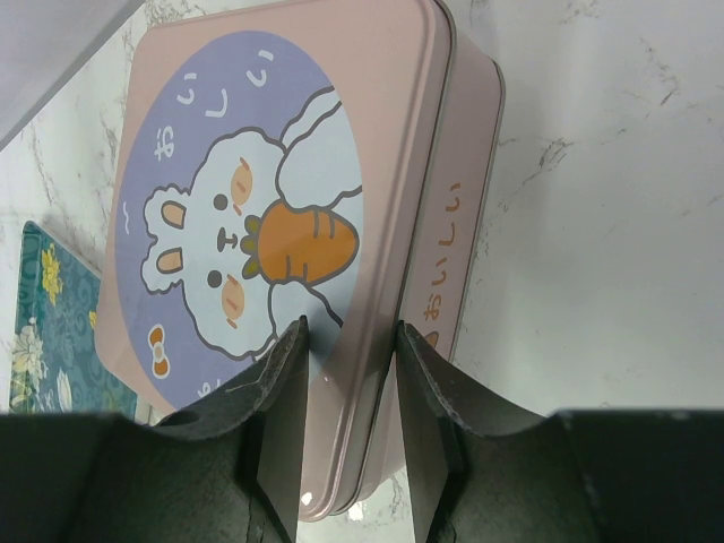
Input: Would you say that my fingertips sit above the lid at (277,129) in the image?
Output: no
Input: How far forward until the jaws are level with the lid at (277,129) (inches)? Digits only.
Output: 2.5
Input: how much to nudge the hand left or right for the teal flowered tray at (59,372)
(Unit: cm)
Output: left: 30.4
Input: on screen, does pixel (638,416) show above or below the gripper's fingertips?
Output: below
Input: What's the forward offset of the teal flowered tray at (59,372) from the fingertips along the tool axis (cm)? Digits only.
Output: 13.3
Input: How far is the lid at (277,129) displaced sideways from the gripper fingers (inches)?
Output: left: 1.1
